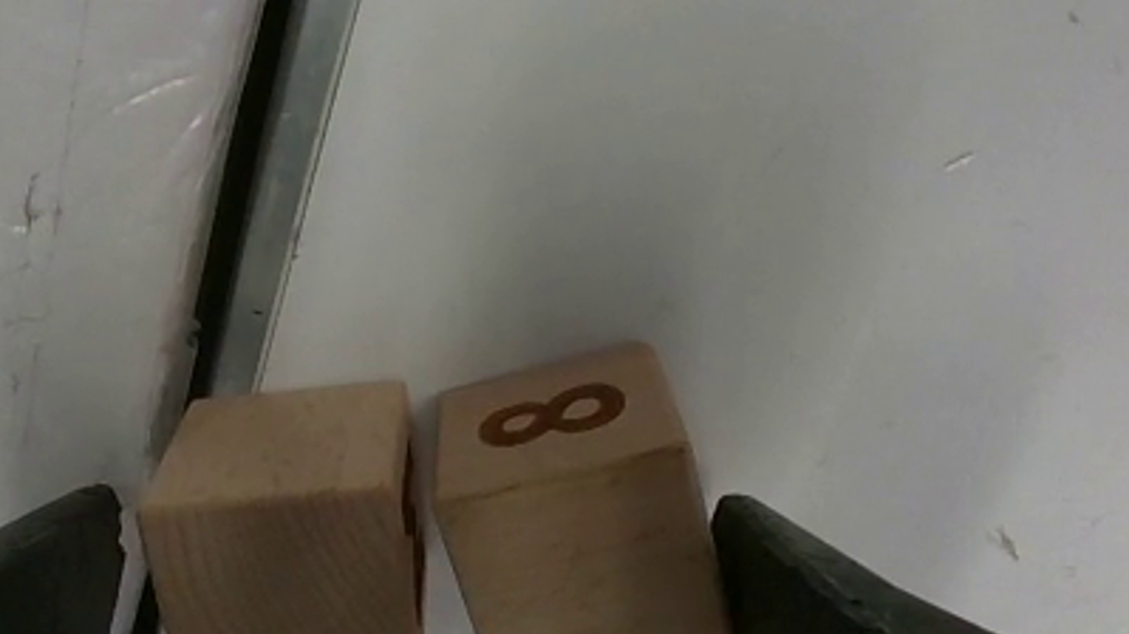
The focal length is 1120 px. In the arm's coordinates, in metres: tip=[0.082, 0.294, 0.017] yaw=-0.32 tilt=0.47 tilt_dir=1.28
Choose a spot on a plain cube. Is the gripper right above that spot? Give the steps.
Plain cube: at (278, 550)
Spot straight below the gripper: (410, 516)
Error right in the image ≈ -0.014 m
Error up in the image ≈ 0.008 m, ignoring height (the point only appears below the landing spot because of the viewpoint)
Image right, in the arm's axes = (cos(yaw), sin(yaw)) = (cos(-0.32), sin(-0.32)) = (0.949, -0.315)
Image up, in the arm's axes = (-sin(yaw), cos(yaw)) = (0.315, 0.949)
Move = error right · image right + error up · image up = -0.014 · (0.949, -0.315) + 0.008 · (0.315, 0.949) = (-0.011, 0.012) m
Target = tip + move = (0.082, 0.294) + (-0.011, 0.012) = (0.071, 0.306) m
Length of the move = √((-0.011)² + 0.012²) = 0.016 m
Lined up (within 0.02 m)? 0.016 < 0.02, so yes
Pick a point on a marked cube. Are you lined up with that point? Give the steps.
Marked cube: at (578, 527)
Spot straight below the gripper: (410, 516)
Error right in the image ≈ 0.020 m
Error up in the image ≈ 0.012 m
Image right, in the arm's axes = (cos(yaw), sin(yaw)) = (cos(-0.32), sin(-0.32)) = (0.949, -0.315)
Image up, in the arm's axes = (-sin(yaw), cos(yaw)) = (0.315, 0.949)
Move = error right · image right + error up · image up = 0.020 · (0.949, -0.315) + 0.012 · (0.315, 0.949) = (0.023, 0.005) m
Target = tip + move = (0.082, 0.294) + (0.023, 0.005) = (0.105, 0.299) m
Length of the move = √(0.023² + 0.005²) = 0.024 m
Lined up (within 0.02 m)? 0.024 ≥ 0.02, so no
